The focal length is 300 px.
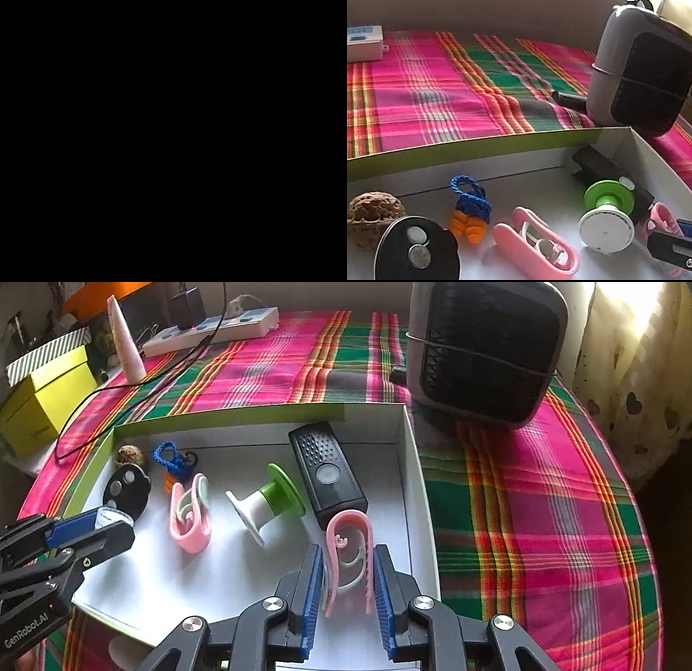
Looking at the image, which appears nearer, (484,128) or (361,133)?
(361,133)

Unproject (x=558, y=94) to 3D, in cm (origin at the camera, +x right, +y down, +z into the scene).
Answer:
(4.4, -5.1, 33.6)

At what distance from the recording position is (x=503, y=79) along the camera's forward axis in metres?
0.35

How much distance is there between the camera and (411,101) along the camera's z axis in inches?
10.12

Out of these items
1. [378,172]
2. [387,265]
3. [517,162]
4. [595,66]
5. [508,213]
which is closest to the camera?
[387,265]

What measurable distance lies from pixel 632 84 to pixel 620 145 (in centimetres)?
6.7

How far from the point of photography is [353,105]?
0.761ft

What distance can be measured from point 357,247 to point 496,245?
7.5 cm

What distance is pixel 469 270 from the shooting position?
5.51 inches

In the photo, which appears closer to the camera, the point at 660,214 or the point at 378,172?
the point at 378,172

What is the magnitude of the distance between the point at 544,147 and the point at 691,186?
7.51 inches

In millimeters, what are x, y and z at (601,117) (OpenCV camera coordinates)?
(83, -25, 301)

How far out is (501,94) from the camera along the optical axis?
31.1 cm

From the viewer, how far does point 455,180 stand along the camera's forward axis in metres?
0.15

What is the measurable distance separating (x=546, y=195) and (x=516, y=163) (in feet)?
0.10

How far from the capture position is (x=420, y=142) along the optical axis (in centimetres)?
21.4

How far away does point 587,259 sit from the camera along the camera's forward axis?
16.7 cm

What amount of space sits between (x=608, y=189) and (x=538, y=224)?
0.06m

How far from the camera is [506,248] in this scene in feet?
0.50

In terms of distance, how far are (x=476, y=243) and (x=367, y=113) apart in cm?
14.8

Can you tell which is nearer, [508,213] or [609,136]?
[508,213]

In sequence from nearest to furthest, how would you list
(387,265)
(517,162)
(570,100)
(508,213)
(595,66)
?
(387,265)
(508,213)
(517,162)
(595,66)
(570,100)

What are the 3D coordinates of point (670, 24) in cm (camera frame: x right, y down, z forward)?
(15.3, -12.4, 26.5)
